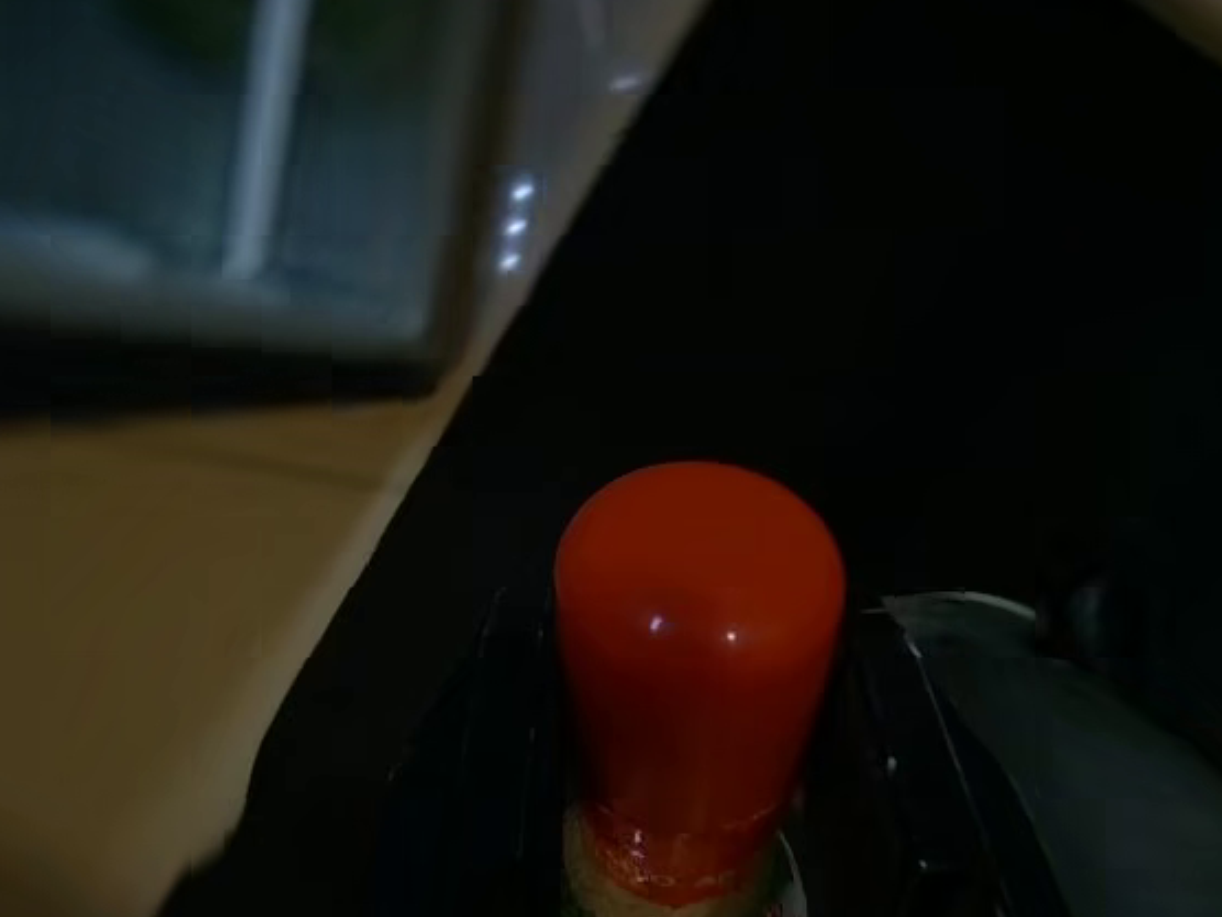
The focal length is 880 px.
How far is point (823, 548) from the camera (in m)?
0.077
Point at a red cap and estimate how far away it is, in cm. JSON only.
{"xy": [697, 575], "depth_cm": 7.3}
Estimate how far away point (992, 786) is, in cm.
7.3
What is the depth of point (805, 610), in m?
0.073
